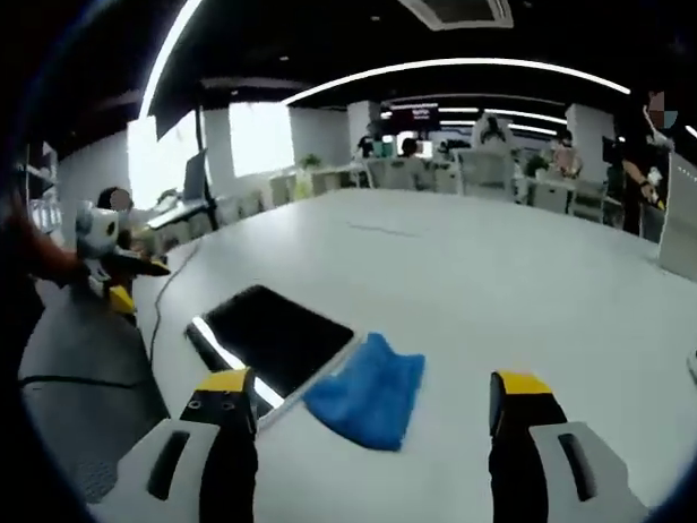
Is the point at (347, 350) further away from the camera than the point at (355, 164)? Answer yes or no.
No

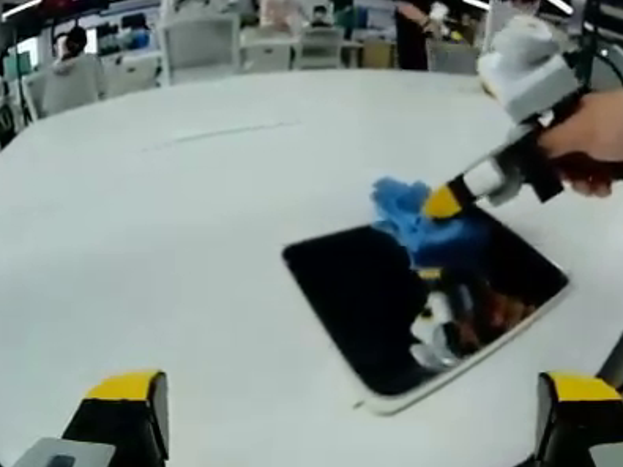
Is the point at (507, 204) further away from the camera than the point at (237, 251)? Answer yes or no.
Yes

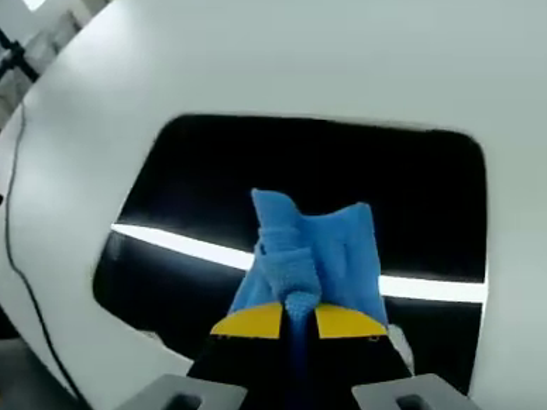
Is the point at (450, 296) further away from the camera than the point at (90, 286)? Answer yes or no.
No

